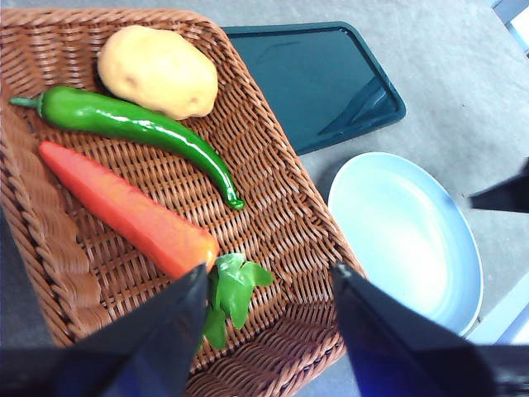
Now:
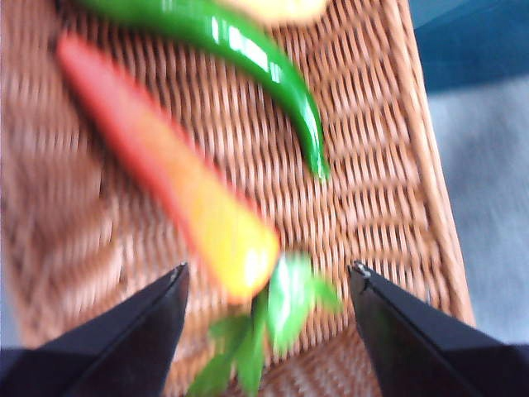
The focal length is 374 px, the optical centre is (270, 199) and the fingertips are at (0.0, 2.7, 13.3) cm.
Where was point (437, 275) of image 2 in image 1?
[329, 244]
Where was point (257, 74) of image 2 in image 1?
[179, 149]
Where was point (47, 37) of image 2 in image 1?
[31, 146]
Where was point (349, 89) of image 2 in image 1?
[242, 150]
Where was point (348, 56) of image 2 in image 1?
[236, 131]
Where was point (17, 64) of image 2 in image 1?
[20, 158]
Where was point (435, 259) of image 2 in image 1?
[325, 234]
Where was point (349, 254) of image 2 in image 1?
[273, 257]
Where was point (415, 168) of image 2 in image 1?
[296, 184]
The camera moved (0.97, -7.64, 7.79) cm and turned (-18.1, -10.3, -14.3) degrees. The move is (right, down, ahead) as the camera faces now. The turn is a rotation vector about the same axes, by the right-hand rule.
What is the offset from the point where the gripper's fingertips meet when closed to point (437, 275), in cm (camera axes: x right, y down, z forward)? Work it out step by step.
In image 1: (329, 244)
Lens distortion: small
Without the rotation = (329, 244) rotated by (18.1, 10.3, 14.3) degrees = (402, 148)
Parallax in y = 148 − 275 = -127 px
Pixels from centre = 148 − 199 = -51 px
Depth = (focal length × move down − pixels from centre × move ahead) / parallax = (374 × (-7.64) − (-51) × 7.79) / (-127) = (-2857.36 − (-397.29)) / (-127) = -2460.07 / (-127) = 19.4 cm
Right of the camera = (x − centre x) × depth / focal length = (437 − 270) × 19.4 / 374 = 8.7 cm
Down from the camera = (y − centre y) × depth / focal length = (275 − 199) × 19.4 / 374 = 3.9 cm
Offset = (right, down, depth) − fingertips = (8.7, 3.9, 19.4) − (0.0, 2.7, 13.3) = (8.7, 1.2, 6.1) cm
Would the fingertips close on that exact spot? no
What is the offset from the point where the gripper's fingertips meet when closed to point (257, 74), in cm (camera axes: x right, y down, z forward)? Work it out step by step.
In image 1: (179, 149)
Lens distortion: small
Without the rotation = (179, 149) rotated by (18.1, 10.3, 14.3) degrees = (274, 8)
Parallax in y = 8 − 74 = -66 px
Pixels from centre = 8 − 199 = -191 px
Depth = (focal length × move down − pixels from centre × move ahead) / parallax = (374 × (-7.64) − (-191) × 7.79) / (-66) = (-2857.36 − (-1487.89)) / (-66) = -1369.47 / (-66) = 20.7 cm
Right of the camera = (x − centre x) × depth / focal length = (257 − 270) × 20.7 / 374 = -0.7 cm
Down from the camera = (y − centre y) × depth / focal length = (74 − 199) × 20.7 / 374 = -6.9 cm
Offset = (right, down, depth) − fingertips = (-0.7, -6.9, 20.7) − (0.0, 2.7, 13.3) = (-0.7, -9.6, 7.4) cm
Would the fingertips close on that exact spot? no
